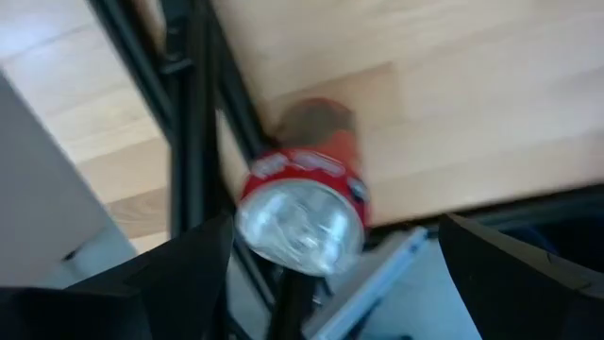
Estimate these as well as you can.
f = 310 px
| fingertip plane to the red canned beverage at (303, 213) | 3 centimetres |
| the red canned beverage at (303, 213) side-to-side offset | left 1 centimetre |
